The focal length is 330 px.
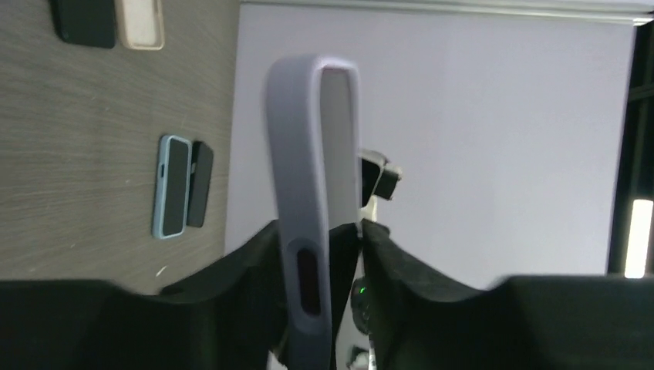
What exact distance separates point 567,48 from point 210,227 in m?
0.915

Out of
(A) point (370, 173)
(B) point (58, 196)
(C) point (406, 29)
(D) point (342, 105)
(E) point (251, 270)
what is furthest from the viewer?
(C) point (406, 29)

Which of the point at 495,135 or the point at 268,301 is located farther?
the point at 495,135

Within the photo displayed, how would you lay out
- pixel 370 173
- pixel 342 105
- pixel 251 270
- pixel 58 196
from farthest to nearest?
pixel 58 196 > pixel 370 173 > pixel 342 105 > pixel 251 270

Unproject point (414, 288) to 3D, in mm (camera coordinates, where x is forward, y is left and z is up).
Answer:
(70, -19, -22)

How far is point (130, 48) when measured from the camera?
393mm

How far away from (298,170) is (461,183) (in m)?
0.801

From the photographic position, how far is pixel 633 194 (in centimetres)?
209.5

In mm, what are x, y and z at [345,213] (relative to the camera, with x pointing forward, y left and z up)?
(134, -7, -11)

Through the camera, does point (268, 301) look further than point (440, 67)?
No

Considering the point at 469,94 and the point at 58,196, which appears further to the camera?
the point at 469,94

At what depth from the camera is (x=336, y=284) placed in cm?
11.6

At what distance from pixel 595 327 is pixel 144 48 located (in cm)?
49.4

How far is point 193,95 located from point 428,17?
22.48 inches

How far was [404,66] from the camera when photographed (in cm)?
79.3

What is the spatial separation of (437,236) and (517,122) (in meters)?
0.333

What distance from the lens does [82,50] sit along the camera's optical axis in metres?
0.325

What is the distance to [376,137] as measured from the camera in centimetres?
80.3

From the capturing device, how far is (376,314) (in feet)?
0.308

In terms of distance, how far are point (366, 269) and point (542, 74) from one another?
887 millimetres

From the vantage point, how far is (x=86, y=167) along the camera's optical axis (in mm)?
342

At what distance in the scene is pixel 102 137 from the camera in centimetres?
36.2

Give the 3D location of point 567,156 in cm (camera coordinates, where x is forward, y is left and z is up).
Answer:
(79.3, -57.8, 6.9)
